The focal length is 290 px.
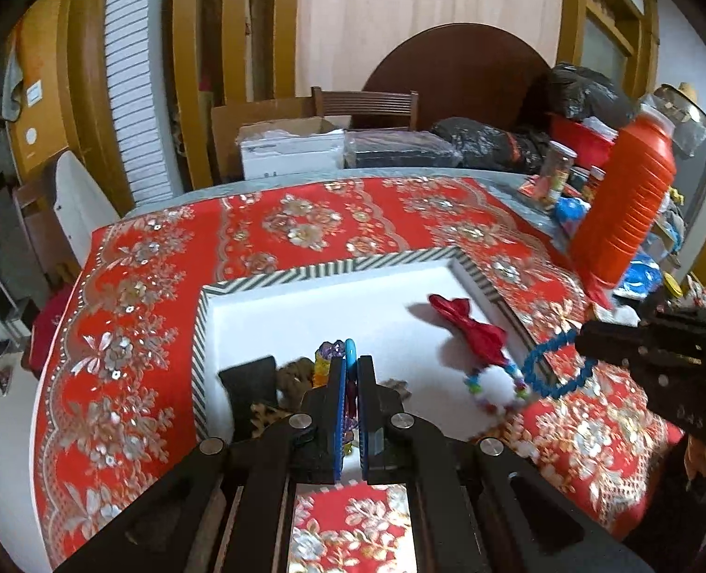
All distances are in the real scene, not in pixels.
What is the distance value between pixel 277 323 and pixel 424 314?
6.62 inches

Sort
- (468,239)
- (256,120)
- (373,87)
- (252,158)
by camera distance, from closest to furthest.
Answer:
(468,239), (252,158), (256,120), (373,87)

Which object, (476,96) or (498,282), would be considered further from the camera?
(476,96)

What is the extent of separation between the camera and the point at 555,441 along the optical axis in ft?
0.690

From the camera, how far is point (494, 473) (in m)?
0.053

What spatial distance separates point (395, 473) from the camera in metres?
0.065

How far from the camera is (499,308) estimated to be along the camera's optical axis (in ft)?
1.015

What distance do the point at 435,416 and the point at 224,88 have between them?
1079 mm

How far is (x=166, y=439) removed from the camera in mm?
199

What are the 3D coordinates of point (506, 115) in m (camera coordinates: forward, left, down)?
(1.063, -0.742, -0.836)

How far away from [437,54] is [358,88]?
37.7 centimetres

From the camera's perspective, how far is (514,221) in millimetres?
514

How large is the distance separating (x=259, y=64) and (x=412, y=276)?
3.332 feet

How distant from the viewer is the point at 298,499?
0.180 m

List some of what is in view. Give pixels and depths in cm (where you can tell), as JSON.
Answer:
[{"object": "tray", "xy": [306, 272], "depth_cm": 32.4}, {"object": "blue bead bracelet", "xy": [555, 367]}, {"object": "multicoloured bead bracelet", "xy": [326, 358]}]

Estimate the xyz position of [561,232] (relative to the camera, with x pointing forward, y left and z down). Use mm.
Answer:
(528, -484, -127)

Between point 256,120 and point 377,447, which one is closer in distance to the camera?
point 377,447

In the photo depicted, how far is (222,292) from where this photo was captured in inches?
11.87
